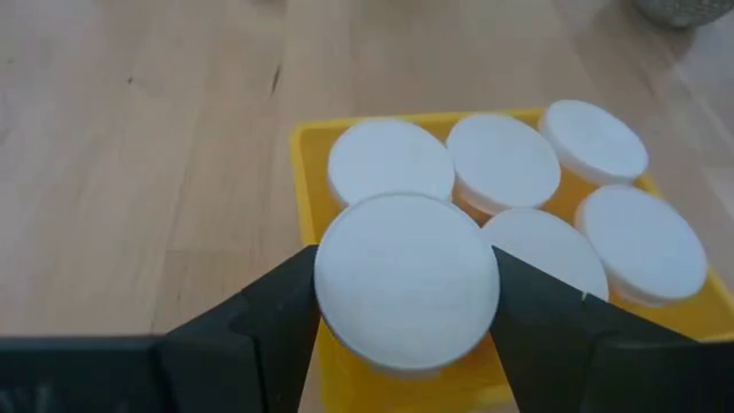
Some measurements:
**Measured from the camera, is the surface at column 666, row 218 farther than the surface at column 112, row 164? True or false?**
false

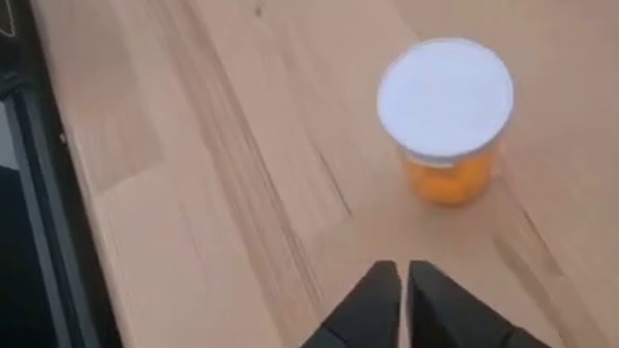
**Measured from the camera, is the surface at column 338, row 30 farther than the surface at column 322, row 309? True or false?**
true

